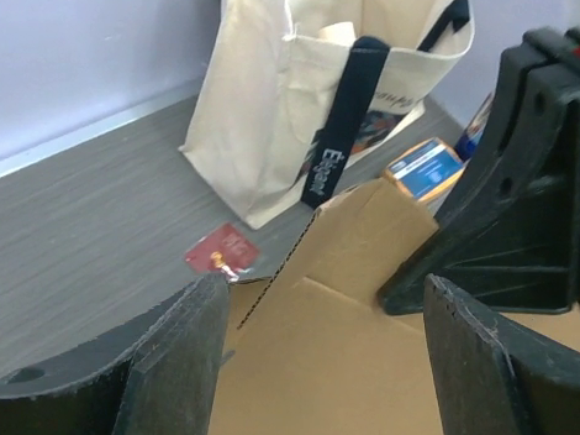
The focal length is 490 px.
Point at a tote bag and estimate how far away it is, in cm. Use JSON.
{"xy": [298, 103], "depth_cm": 45.3}
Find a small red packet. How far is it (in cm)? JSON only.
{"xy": [226, 252], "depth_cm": 56.8}
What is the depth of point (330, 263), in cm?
20.7
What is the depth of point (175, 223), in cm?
57.5
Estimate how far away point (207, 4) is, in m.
0.62
